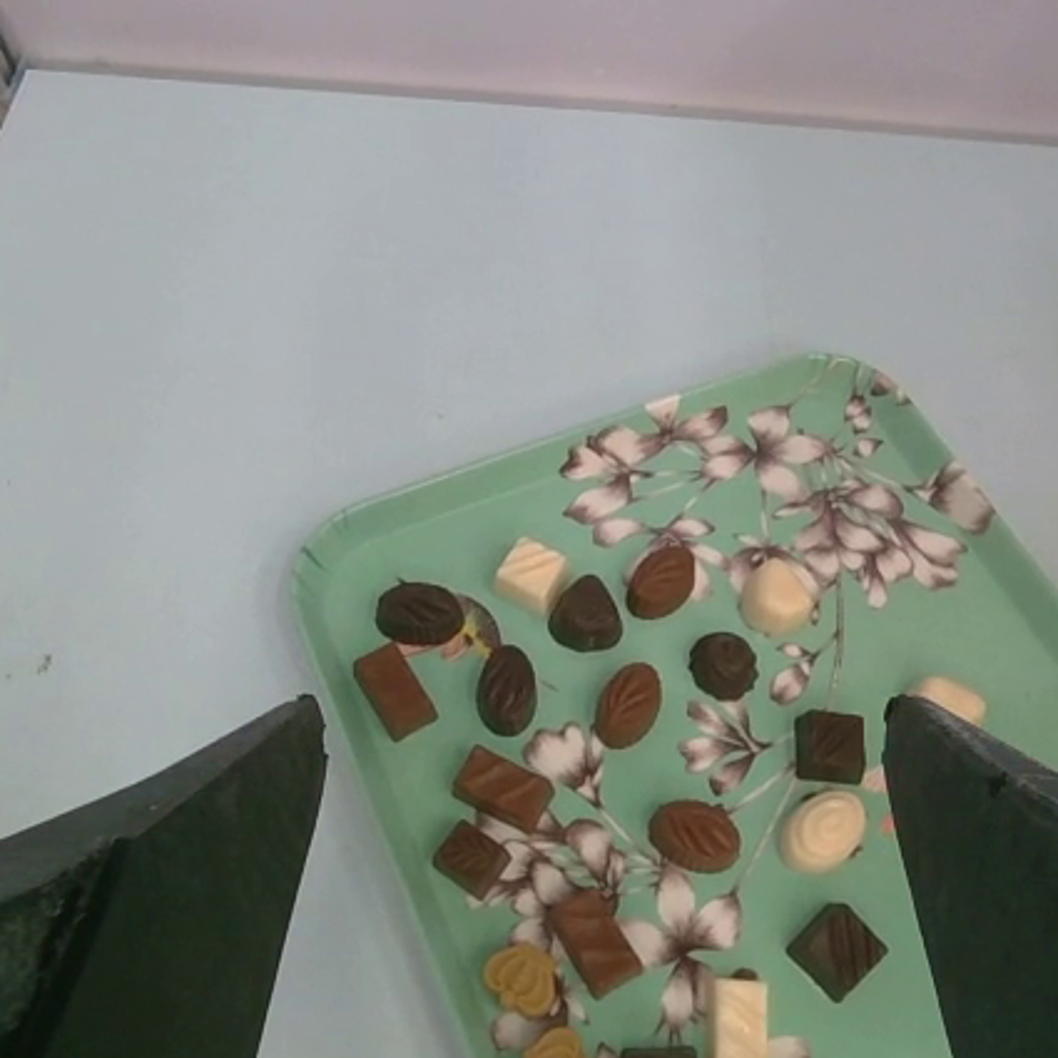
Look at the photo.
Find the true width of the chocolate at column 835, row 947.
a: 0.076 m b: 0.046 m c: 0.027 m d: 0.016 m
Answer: c
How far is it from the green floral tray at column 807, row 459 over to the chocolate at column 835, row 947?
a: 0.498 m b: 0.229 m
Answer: b
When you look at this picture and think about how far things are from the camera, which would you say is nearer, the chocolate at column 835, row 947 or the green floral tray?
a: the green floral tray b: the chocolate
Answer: b
